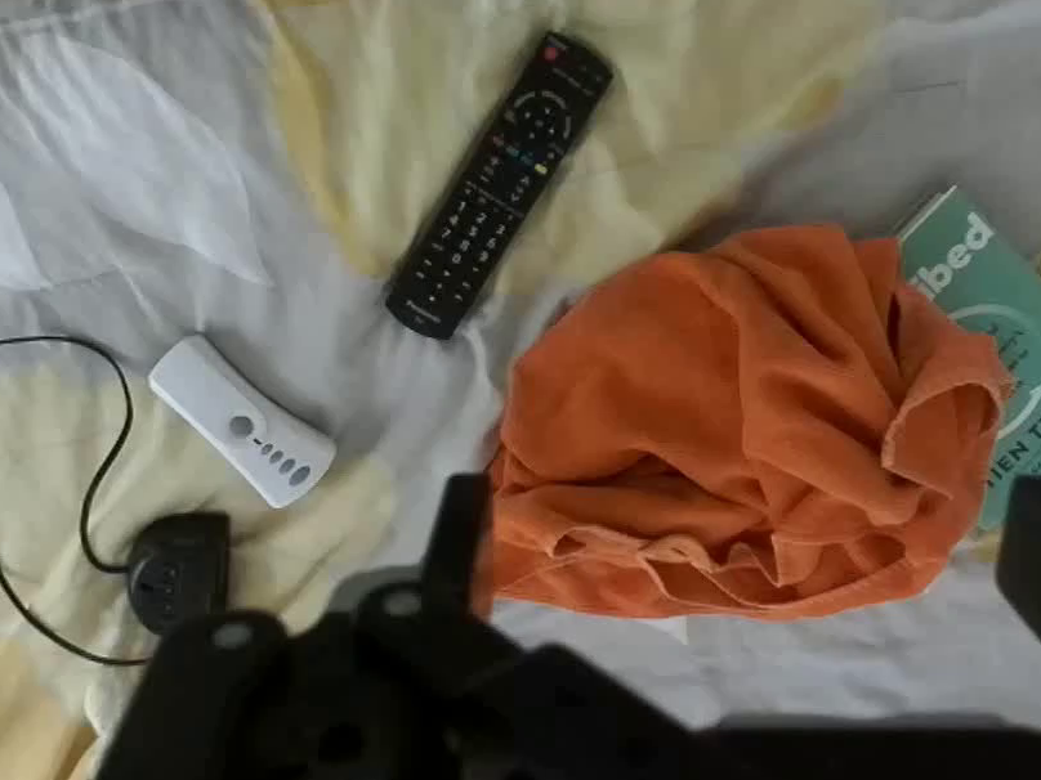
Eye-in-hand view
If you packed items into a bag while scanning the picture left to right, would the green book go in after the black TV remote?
yes
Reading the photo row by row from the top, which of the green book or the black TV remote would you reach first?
the black TV remote
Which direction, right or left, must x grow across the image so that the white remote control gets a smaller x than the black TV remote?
right
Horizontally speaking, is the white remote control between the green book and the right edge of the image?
no
